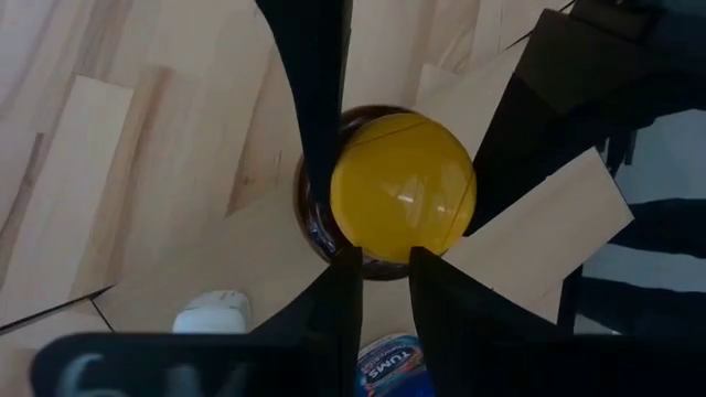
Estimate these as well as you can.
the yellow cap at pixel (404, 188) → point (32, 194) length = 300 millimeters.
depth at the yellow cap at pixel (404, 188) = 105 millimeters.
point (253, 296) vs point (640, 43) nearer = Point (640, 43).
point (89, 145) z distance from camera = 273 millimeters.
closer to camera (point (32, 194) vs point (585, 216)) = Point (32, 194).
point (484, 86) depth = 304 millimeters.
point (163, 114) distance from viewpoint = 286 millimeters.
